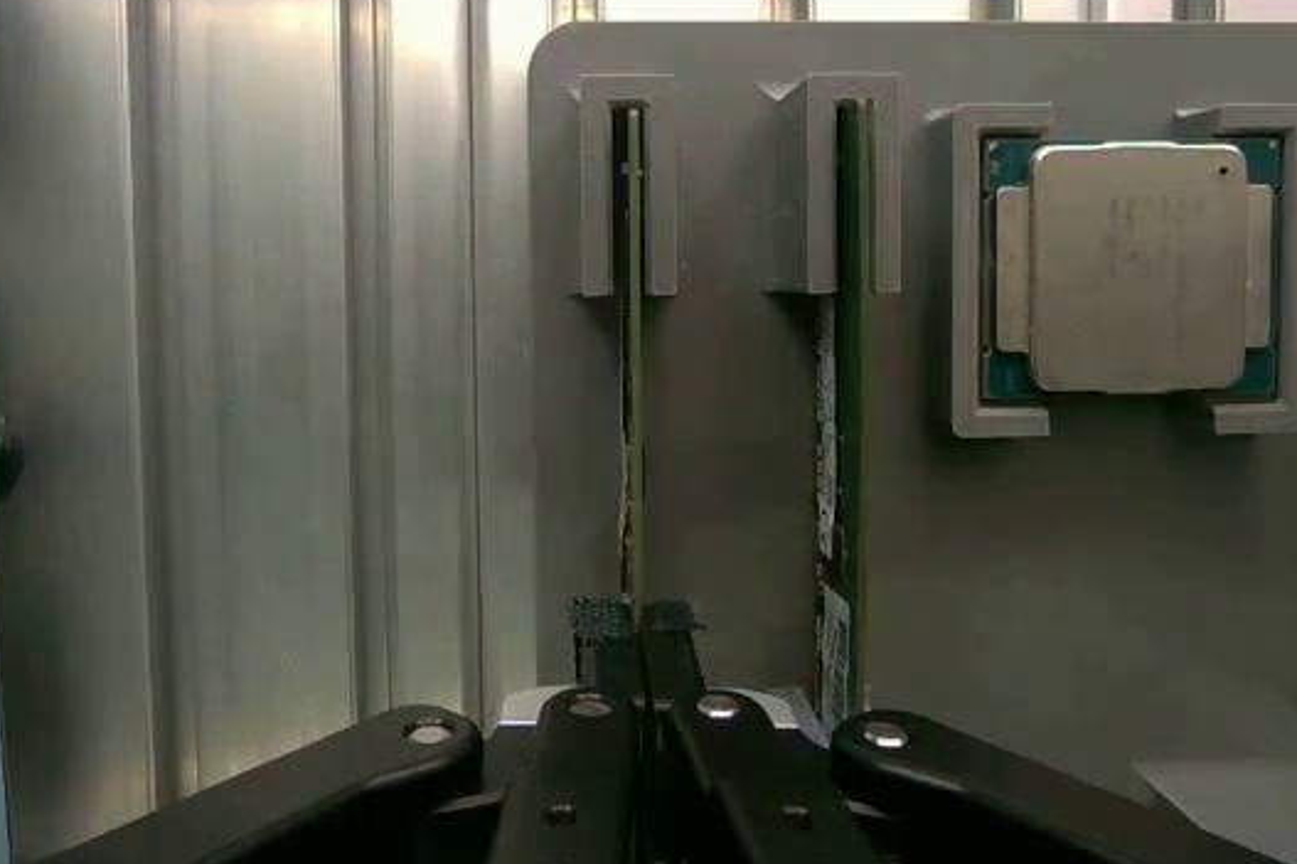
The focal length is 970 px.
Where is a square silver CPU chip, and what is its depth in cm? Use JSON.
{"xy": [1140, 225], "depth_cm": 16.5}
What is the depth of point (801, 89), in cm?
15.9
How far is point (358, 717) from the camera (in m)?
0.188
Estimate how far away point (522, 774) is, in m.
0.094
